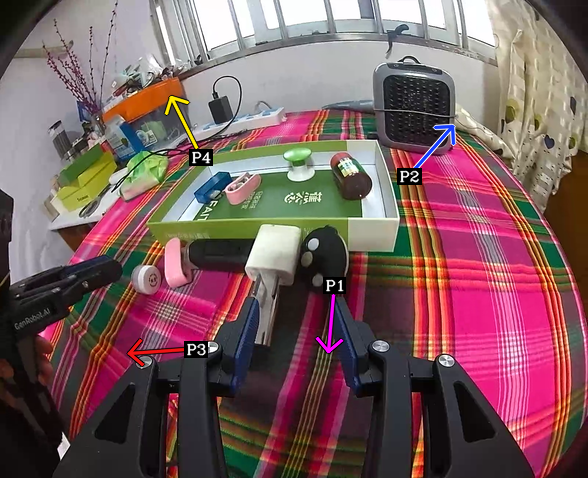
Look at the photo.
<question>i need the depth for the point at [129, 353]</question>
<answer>approximately 14.3 centimeters</answer>
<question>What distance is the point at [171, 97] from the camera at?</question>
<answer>approximately 52.9 centimeters</answer>
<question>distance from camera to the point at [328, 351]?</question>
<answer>approximately 12.9 centimeters</answer>
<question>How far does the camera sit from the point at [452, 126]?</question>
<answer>approximately 21.8 centimeters</answer>
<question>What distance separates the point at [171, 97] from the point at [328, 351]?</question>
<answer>approximately 78.8 centimeters</answer>
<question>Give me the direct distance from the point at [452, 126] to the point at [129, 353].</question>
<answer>approximately 44.9 centimeters</answer>
